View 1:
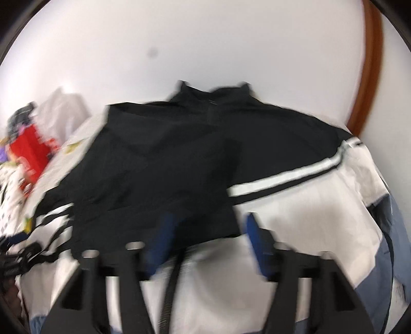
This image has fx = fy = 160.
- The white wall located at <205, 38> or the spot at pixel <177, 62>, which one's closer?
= white wall located at <205, 38>
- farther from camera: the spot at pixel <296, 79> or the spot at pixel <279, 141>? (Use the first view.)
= spot at pixel <296, 79>
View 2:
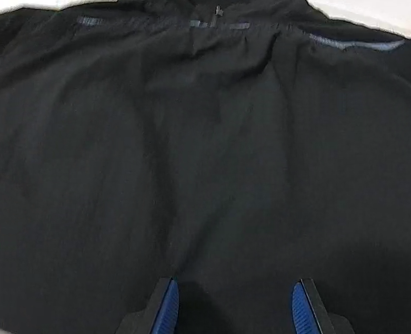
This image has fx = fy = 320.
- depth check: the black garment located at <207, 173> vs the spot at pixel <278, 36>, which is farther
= spot at pixel <278, 36>
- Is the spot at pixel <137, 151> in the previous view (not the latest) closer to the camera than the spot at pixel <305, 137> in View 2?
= No.
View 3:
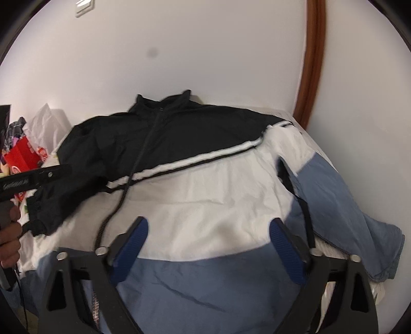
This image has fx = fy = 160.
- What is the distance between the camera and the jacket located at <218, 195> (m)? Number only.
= 0.251
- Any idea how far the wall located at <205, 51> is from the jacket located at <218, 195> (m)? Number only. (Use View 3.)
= 0.444
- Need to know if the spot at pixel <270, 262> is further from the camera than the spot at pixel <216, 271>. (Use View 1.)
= No.
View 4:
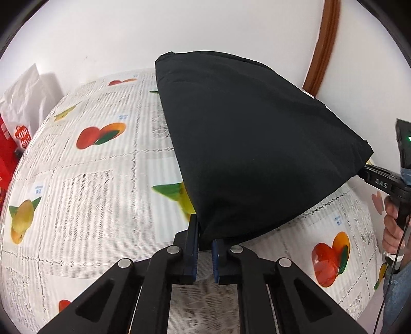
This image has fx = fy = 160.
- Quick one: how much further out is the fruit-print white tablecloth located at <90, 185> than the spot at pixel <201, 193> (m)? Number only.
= 0.041
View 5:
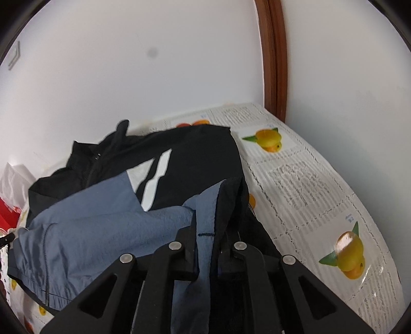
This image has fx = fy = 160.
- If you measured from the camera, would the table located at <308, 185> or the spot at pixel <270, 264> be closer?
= spot at pixel <270, 264>
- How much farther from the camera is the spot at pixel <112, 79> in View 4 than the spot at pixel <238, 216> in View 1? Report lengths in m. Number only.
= 0.159
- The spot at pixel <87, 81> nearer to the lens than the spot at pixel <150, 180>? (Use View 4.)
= No.
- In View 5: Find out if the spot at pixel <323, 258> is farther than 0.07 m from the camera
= Yes.
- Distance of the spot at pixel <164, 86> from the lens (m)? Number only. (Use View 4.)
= 0.201
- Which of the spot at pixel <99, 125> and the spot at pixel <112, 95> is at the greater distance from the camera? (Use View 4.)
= spot at pixel <112, 95>
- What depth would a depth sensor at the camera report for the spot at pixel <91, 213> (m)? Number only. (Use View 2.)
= 0.151
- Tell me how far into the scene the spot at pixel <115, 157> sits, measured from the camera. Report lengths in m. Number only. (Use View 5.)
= 0.284
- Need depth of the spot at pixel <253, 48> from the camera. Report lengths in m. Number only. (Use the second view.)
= 0.252
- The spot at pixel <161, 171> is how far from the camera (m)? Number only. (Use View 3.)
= 0.291
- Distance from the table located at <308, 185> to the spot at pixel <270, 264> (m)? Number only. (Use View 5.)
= 0.170
